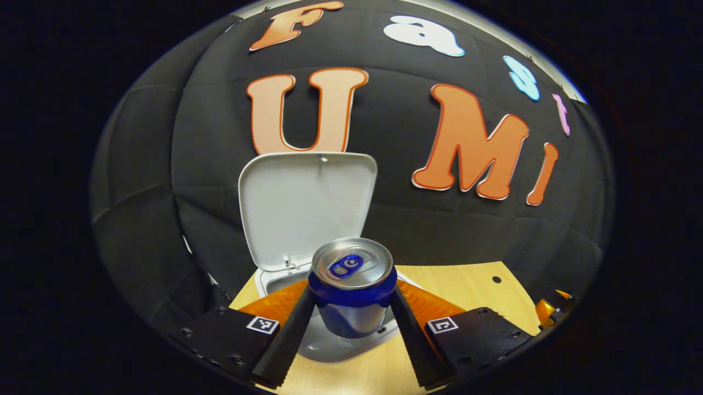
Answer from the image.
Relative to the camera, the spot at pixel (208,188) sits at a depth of 46 cm.
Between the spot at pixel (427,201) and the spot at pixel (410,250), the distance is 24 cm.
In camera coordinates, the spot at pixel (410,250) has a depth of 58 cm.
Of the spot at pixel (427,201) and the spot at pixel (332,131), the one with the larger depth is the spot at pixel (427,201).
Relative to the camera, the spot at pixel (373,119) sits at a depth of 36 cm.
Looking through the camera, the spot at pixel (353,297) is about 9 cm away.
